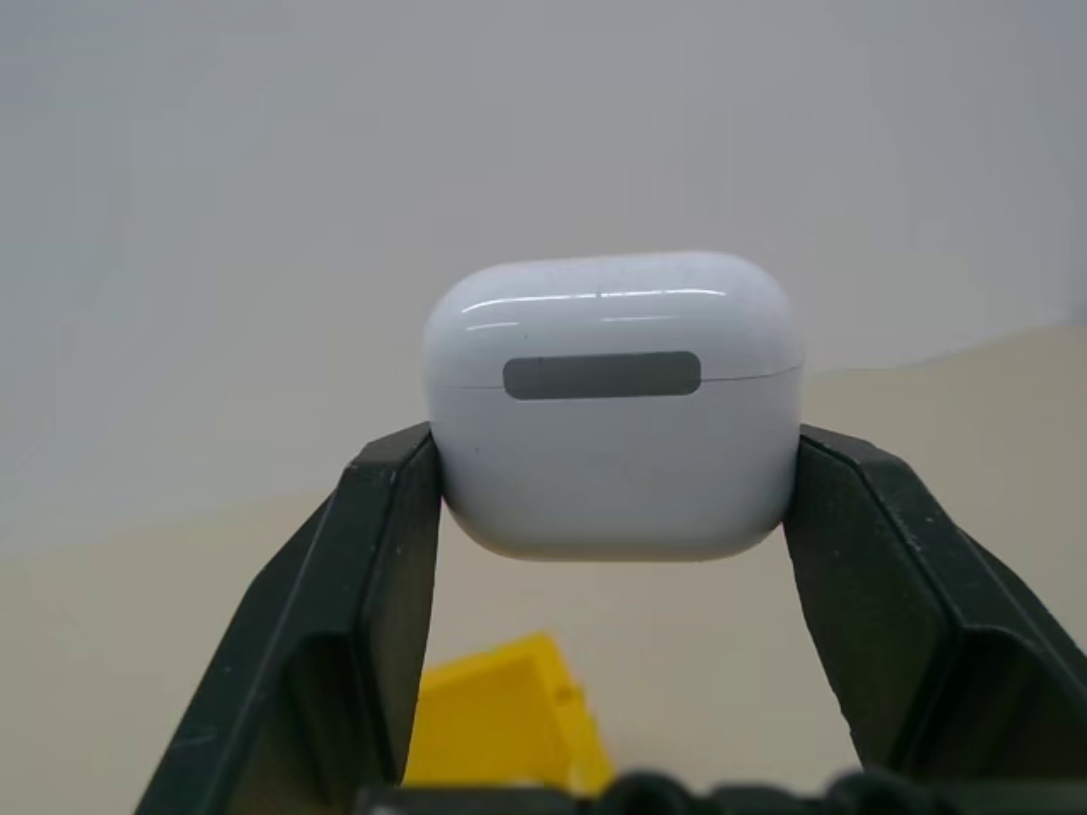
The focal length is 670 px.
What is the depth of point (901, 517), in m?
0.07
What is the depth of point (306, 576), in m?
0.06
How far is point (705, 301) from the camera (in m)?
0.08
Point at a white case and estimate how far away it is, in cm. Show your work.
Position in the image: (613, 398)
Edge pixels: (430, 406), (799, 406)
Size in the image = 799 − 430 = 369 px
True size ≈ 4.7 cm
Distance = focal length × true size / size in the image = 670 × 4.7 / 369 = 8.5 cm
